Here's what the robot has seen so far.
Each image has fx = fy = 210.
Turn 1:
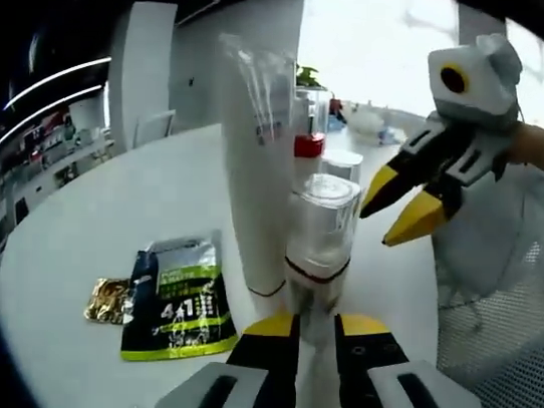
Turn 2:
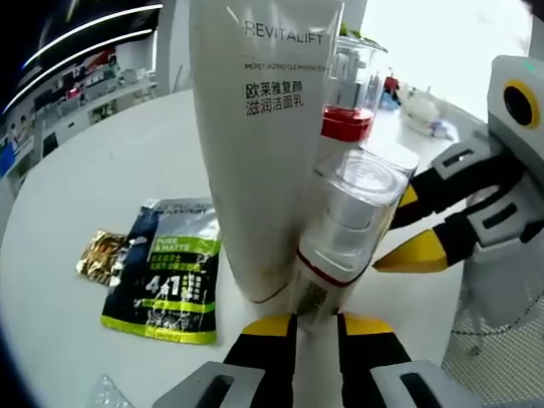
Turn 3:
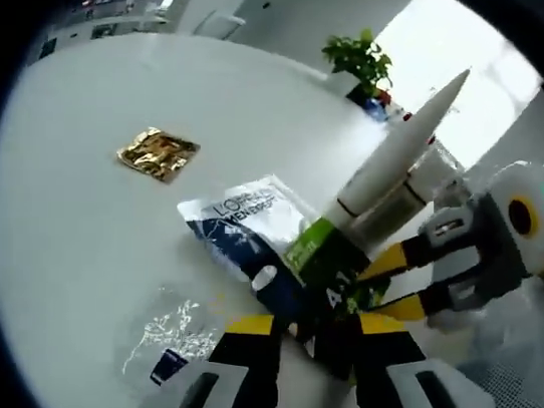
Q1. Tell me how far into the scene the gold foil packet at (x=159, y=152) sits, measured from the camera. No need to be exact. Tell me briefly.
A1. Around 18 cm.

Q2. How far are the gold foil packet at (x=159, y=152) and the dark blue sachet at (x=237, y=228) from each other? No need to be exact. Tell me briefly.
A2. 11 cm or so.

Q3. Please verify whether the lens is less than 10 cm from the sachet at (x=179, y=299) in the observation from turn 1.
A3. no

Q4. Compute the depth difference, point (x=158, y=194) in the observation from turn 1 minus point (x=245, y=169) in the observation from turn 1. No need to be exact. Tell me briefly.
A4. By about 28 cm.

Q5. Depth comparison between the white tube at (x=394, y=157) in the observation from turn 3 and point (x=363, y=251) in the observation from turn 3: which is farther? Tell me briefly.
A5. point (x=363, y=251) in the observation from turn 3

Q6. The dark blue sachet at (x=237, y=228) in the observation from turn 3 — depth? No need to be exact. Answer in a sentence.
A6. The camera is 15 cm from the dark blue sachet at (x=237, y=228) in the observation from turn 3.

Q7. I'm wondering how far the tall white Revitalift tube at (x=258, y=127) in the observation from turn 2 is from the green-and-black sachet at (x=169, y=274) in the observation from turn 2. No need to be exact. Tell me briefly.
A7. Best guess: 16 cm.

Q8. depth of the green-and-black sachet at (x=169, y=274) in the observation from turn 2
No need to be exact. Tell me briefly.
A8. Somewhere near 16 cm.

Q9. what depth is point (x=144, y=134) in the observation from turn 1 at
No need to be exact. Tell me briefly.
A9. About 98 cm from the camera.

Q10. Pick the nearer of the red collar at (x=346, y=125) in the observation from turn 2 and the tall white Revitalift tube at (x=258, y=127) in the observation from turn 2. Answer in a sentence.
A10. The tall white Revitalift tube is nearer.

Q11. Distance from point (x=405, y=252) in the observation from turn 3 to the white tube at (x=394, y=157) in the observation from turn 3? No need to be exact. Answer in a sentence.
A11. It comes to 7 cm.

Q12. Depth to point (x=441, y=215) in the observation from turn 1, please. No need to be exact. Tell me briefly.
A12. Around 11 cm.

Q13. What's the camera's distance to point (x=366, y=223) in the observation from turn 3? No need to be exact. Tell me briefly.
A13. Depth: 18 cm.

